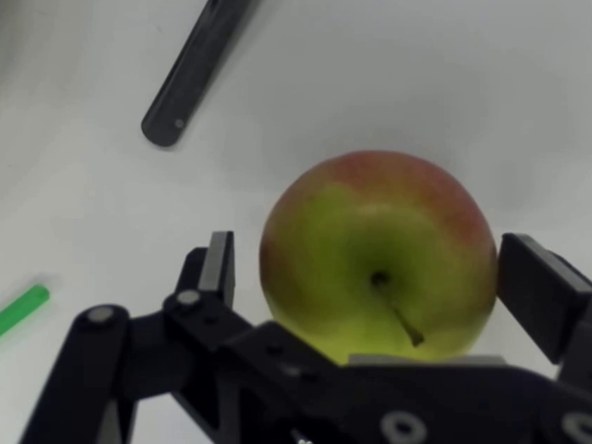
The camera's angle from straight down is 12°.
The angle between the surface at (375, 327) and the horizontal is 5°.
